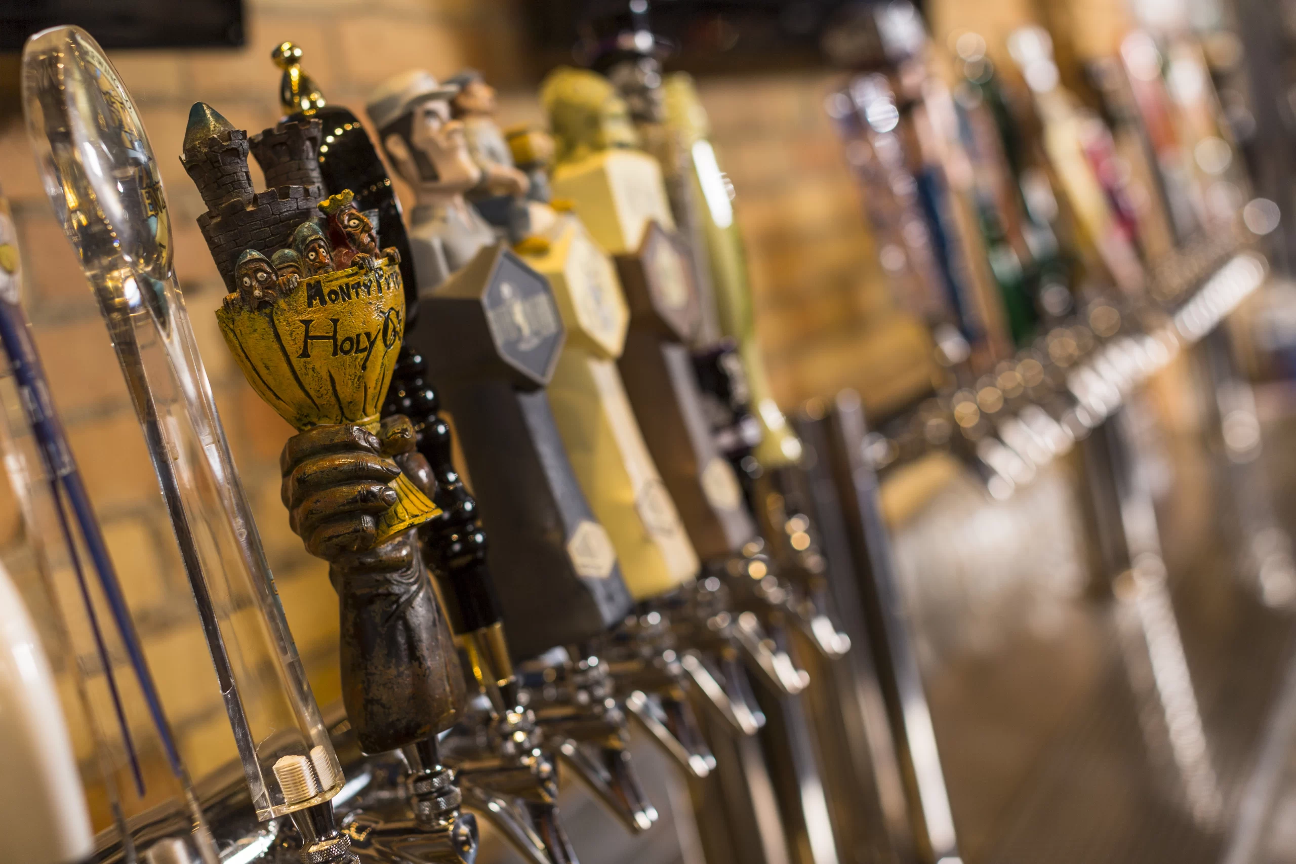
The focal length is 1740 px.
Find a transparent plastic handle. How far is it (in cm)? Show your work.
Pixel: (171, 397)
Endpoints: (54, 34), (301, 805)
Size in the image = √((301 − 54)² + (805 − 34)²) = 810 px
Real size ≈ 31.1 cm
Distance = focal length × real size ÷ size in the image = 1740 × 31.1 ÷ 810 = 66.8 cm
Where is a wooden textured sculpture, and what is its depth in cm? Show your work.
Pixel: (332, 403)
Endpoints: (207, 108), (420, 740)
Size in the image = √((420 − 207)² + (740 − 108)²) = 667 px
Real size ≈ 25.8 cm
Distance = focal length × real size ÷ size in the image = 1740 × 25.8 ÷ 667 = 67.3 cm
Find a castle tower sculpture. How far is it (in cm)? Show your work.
Pixel: (237, 191)
Endpoints: (234, 289), (245, 132)
Size in the image = √((245 − 234)² + (289 − 132)²) = 157 px
Real size ≈ 6.1 cm
Distance = focal length × real size ÷ size in the image = 1740 × 6.1 ÷ 157 = 67.6 cm
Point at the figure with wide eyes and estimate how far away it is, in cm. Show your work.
Pixel: (350, 232)
Endpoints: (336, 195), (363, 265)
Size in the image = √((363 − 336)² + (265 − 195)²) = 75 px
Real size ≈ 3.0 cm
Distance = focal length × real size ÷ size in the image = 1740 × 3.0 ÷ 75 = 69.6 cm
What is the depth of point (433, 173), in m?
0.817
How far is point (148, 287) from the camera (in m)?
0.664
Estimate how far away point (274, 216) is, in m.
0.670
